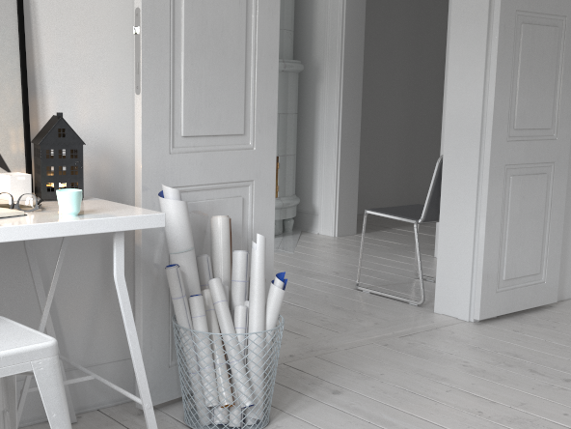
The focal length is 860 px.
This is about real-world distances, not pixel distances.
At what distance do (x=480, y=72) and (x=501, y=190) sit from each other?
567mm

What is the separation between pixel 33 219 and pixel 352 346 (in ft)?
6.69

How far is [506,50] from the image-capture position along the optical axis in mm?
4075

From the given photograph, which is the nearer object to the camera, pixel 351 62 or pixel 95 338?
pixel 95 338

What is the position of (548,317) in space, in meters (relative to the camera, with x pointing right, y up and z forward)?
(1.33, -0.52, 4.41)

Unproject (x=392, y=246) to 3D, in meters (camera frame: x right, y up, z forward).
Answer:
(0.78, -0.24, 6.36)

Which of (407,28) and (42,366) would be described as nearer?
(42,366)

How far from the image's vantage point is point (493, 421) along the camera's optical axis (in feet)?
9.68

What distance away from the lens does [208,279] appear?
114 inches

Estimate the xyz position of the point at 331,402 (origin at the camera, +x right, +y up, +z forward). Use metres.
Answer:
(0.16, -0.67, 3.07)

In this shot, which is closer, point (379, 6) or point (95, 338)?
point (95, 338)

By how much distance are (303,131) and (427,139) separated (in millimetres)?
2062

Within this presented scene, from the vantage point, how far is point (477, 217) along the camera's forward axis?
420cm

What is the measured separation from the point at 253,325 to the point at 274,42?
3.46ft

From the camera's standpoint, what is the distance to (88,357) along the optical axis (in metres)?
2.88

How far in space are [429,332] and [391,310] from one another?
0.42 m

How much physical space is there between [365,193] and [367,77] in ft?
3.48

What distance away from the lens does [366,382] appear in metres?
3.31

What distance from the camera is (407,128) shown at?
27.3 ft

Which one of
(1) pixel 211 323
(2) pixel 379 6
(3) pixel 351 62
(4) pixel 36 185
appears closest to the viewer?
(4) pixel 36 185

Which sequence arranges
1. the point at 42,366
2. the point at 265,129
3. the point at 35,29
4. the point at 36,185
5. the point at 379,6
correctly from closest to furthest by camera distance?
the point at 42,366, the point at 36,185, the point at 35,29, the point at 265,129, the point at 379,6

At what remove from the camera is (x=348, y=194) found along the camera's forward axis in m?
6.76

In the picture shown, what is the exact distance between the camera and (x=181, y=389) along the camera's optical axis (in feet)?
9.30
